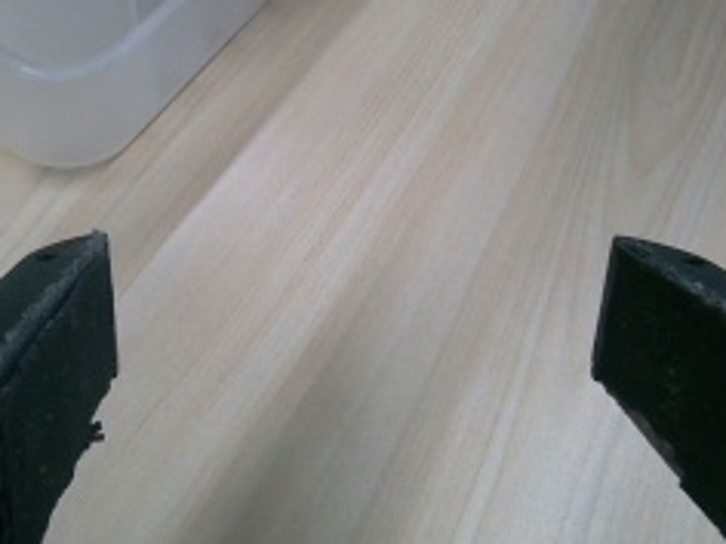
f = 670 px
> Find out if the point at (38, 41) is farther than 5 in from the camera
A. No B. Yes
B.
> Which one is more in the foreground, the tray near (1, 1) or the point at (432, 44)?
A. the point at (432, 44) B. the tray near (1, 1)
B.
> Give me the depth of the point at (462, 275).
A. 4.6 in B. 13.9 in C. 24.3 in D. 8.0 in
D.
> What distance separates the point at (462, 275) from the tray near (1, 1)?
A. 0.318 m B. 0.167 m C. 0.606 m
B.
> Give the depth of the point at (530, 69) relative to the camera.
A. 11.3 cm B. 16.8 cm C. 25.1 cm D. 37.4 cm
C.
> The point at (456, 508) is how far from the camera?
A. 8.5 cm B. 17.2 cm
B.
